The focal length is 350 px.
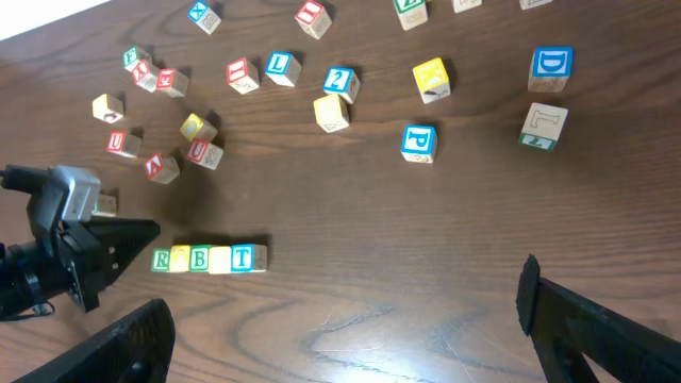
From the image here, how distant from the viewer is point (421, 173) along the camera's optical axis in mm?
365

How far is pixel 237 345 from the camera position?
39.7 centimetres

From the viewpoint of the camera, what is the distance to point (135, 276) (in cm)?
47.5

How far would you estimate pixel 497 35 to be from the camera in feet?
1.21

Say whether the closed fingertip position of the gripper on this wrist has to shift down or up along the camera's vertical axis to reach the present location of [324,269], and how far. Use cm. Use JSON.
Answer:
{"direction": "down", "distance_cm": 5.3}

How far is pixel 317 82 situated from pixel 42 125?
0.56m

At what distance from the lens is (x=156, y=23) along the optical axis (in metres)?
0.58

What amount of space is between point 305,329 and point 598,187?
1.035ft

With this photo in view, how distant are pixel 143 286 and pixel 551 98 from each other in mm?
540

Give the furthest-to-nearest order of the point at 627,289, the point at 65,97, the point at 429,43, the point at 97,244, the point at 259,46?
the point at 65,97 > the point at 259,46 > the point at 429,43 > the point at 97,244 > the point at 627,289

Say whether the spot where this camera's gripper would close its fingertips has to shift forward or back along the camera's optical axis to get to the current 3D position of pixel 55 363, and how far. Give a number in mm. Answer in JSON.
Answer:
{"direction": "back", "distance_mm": 31}

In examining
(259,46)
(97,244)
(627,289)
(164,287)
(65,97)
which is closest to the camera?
(627,289)

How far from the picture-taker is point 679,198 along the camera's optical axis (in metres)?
0.28

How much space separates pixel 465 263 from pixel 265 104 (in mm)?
314

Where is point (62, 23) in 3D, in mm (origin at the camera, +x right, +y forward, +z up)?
(-553, 687, 334)

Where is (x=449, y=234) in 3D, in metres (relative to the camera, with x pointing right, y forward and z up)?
(0.111, 0.343, -0.044)

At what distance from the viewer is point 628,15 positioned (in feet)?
1.08

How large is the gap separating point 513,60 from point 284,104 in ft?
0.88

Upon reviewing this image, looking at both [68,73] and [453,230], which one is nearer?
[453,230]

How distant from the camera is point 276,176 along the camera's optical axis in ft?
1.41

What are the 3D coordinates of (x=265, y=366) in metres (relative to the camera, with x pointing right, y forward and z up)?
(-0.080, 0.380, -0.195)

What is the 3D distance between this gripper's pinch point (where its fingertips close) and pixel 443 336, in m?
0.27

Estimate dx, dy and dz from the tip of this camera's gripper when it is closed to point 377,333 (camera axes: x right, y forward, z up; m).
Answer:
(0.040, 0.251, -0.109)

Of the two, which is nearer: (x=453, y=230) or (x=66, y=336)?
(x=453, y=230)

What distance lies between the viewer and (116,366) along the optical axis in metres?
0.07

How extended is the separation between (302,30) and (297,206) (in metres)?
0.24

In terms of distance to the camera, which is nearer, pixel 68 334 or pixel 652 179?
pixel 652 179
